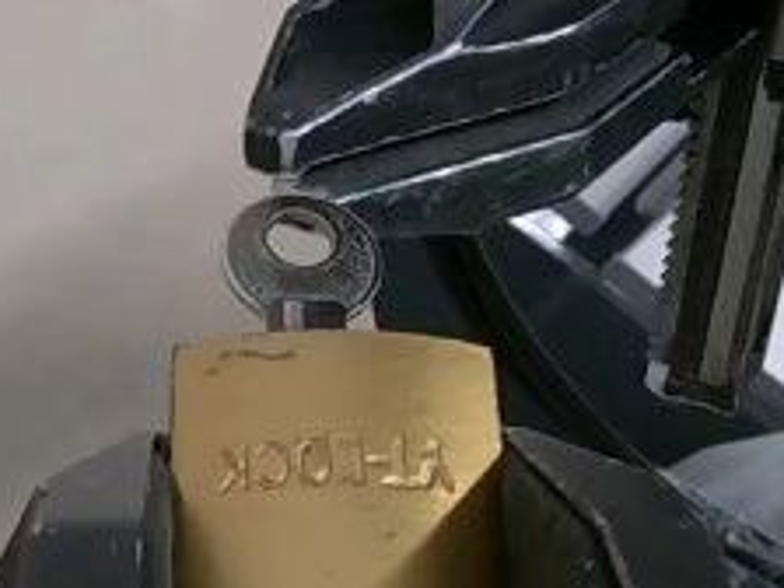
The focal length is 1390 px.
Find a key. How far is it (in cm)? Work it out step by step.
Pixel: (295, 253)
Endpoints: (229, 262), (379, 262)
Apparent size = 379 - 229 = 150 px
Actual size ~ 1.2 cm
Distance = focal length * actual size / apparent size = 1390 * 1.2 / 150 = 11.1 cm
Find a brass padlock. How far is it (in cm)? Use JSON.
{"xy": [334, 523], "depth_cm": 9.6}
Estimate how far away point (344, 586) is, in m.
0.094
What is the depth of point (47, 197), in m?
0.397
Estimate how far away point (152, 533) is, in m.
0.088
